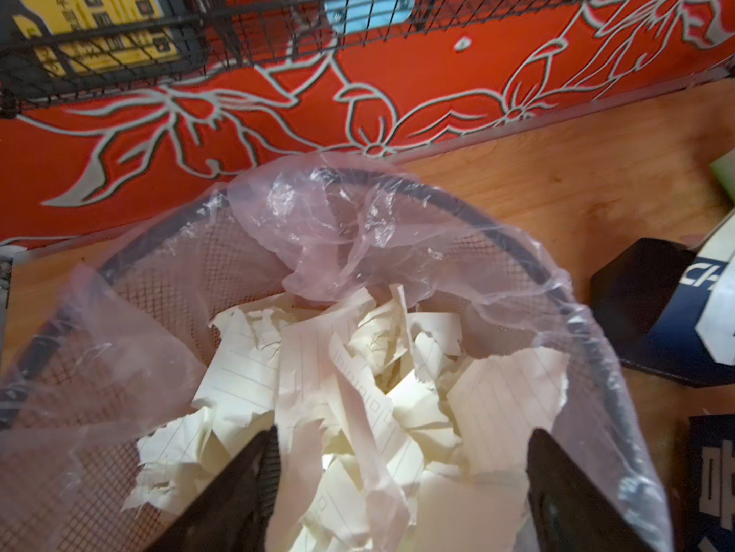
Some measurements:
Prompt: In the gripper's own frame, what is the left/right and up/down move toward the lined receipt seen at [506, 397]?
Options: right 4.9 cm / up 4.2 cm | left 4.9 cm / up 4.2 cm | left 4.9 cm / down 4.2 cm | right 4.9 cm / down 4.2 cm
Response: right 4.9 cm / down 4.2 cm

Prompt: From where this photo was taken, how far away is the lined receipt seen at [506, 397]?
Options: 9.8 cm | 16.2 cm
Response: 16.2 cm

